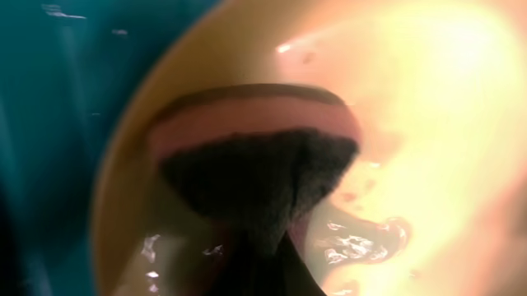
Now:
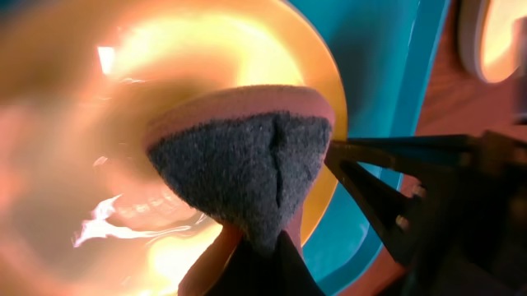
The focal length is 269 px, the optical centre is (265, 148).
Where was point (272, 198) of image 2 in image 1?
moved
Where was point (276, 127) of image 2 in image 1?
moved
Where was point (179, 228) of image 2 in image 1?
out of view
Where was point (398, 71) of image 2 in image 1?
out of view
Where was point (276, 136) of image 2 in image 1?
moved
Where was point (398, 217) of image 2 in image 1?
out of view
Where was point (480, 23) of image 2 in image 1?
out of view
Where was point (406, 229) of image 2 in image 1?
out of view
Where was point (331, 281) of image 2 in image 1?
out of view
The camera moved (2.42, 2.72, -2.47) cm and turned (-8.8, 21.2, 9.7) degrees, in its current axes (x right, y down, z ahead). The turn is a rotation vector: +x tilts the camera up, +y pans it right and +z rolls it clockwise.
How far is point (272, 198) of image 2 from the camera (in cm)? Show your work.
In image 1: it moved, so can't triangulate
Estimated depth: about 7.6 cm
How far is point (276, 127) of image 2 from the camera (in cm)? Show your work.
In image 1: it moved, so can't triangulate
Estimated depth: about 7.6 cm
